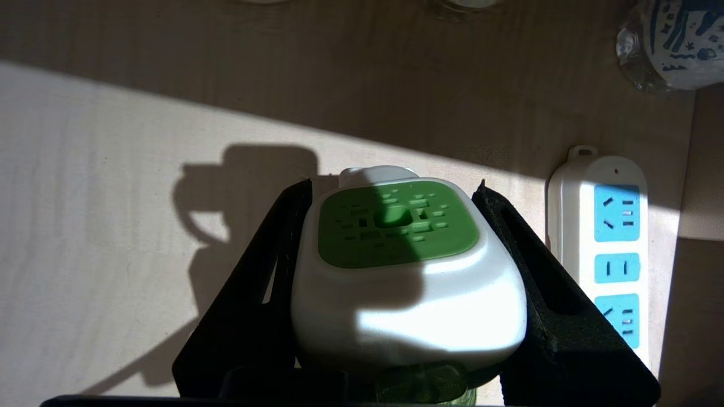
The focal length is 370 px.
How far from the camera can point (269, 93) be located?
0.20 meters

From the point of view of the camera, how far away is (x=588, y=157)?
0.23 meters

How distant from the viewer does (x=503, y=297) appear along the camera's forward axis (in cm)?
6.9

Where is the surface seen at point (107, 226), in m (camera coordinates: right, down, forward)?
(-0.126, 0.009, 0.181)

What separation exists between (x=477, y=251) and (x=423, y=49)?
0.18 m

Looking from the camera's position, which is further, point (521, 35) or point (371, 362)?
point (521, 35)

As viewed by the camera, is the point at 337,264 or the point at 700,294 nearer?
the point at 337,264

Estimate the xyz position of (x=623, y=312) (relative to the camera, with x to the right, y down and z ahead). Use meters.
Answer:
(0.157, 0.062, 0.217)

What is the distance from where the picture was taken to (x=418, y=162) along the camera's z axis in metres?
0.22

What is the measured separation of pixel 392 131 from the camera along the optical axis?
0.22 m

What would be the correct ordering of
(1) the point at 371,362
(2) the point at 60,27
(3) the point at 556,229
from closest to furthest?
(1) the point at 371,362, (2) the point at 60,27, (3) the point at 556,229

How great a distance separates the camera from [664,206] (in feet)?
0.85

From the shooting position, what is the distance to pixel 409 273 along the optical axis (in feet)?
0.23

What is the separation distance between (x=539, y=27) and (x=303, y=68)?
15.7cm

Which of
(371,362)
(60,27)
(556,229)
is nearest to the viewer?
(371,362)

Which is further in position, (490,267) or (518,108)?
(518,108)

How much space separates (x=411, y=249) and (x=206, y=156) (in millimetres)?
153

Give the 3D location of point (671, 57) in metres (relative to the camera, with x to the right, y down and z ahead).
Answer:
(0.188, -0.092, 0.220)

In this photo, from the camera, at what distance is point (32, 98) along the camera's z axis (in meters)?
0.17

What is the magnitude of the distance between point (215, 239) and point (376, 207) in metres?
0.14

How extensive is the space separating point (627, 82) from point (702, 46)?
0.163 feet

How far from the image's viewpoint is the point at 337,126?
0.683 feet

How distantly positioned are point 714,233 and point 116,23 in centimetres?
37.9
